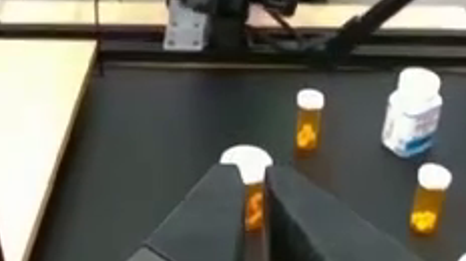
Tell me: right or left, which way does the white bottle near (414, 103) have to move to be centred across the width of the photo?

left

width of the white bottle less than 1.4 inches? Reply YES or NO.

NO.

